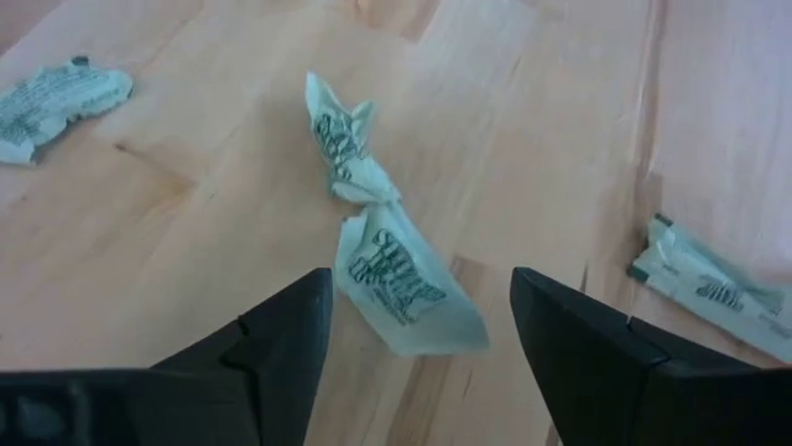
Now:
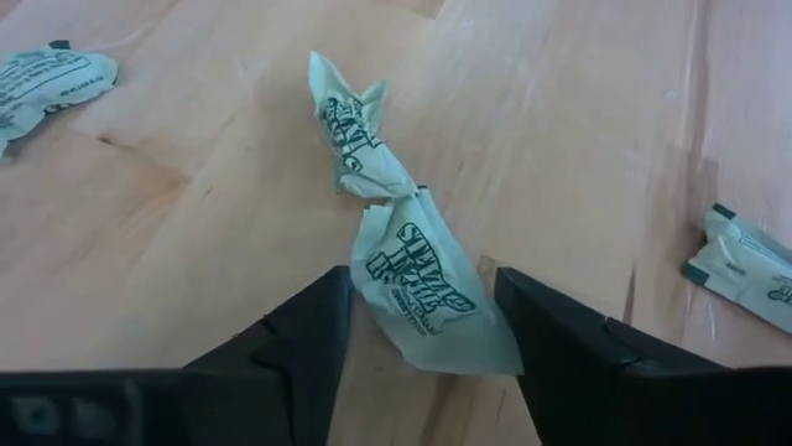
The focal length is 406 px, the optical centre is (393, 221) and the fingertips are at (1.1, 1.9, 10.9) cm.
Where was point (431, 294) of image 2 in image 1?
[407, 289]
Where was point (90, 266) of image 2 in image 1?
[106, 260]
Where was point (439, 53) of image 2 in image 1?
[421, 75]
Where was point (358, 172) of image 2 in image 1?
[348, 180]
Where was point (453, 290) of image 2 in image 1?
[426, 283]
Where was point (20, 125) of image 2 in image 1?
[46, 133]
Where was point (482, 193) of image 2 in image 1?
[456, 201]
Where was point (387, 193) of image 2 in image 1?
[373, 199]
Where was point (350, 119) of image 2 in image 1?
[342, 134]
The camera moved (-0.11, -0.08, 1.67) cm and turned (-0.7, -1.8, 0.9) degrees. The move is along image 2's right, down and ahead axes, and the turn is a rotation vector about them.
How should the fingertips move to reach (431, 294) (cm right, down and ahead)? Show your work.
Same point in image 1: (407, 289)
Lens distortion: small
Without the rotation = (407, 289) rotated by (0.7, 1.8, -0.9) degrees = (421, 284)
Disparity in x = 421 − 431 = -10 px
Pixels from centre = 421 − 393 = 28 px
Depth = (focal length × move right − pixels from centre × move ahead) ÷ disparity = (406 × (-0.11) − 28 × 1.67) ÷ (-10) = (-44.66 − 46.76) ÷ (-10) = -91.42 ÷ (-10) = 9.1 cm
Right of the camera = (x − centre x) × depth ÷ focal length = (431 − 393) × 9.1 ÷ 406 = 0.9 cm
Down from the camera = (y − centre y) × depth ÷ focal length = (294 − 221) × 9.1 ÷ 406 = 1.6 cm
From the fingertips = (right, down, depth) − fingertips = (0.9, 1.6, 9.1) − (1.1, 1.9, 10.9) = (-0.2, -0.3, -1.8) cm
Between the fingers? yes
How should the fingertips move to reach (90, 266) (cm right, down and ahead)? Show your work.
Same point in image 1: (106, 260)
Lens distortion: small
Without the rotation = (106, 260) rotated by (0.7, 1.8, -0.9) degrees = (126, 259)
Disparity in x = 126 − 90 = 36 px
Pixels from centre = 126 − 393 = -267 px
Depth = (focal length × move right − pixels from centre × move ahead) ÷ disparity = (406 × (-0.11) − (-267) × 1.67) ÷ 36 = (-44.66 − (-445.89)) ÷ 36 = 401.23 ÷ 36 = 11.1 cm
Right of the camera = (x − centre x) × depth ÷ focal length = (90 − 393) × 11.1 ÷ 406 = -8.3 cm
Down from the camera = (y − centre y) × depth ÷ focal length = (266 − 221) × 11.1 ÷ 406 = 1.2 cm
From the fingertips = (right, down, depth) − fingertips = (-8.3, 1.2, 11.1) − (1.1, 1.9, 10.9) = (-9.4, -0.7, 0.2) cm
Between the fingers? no
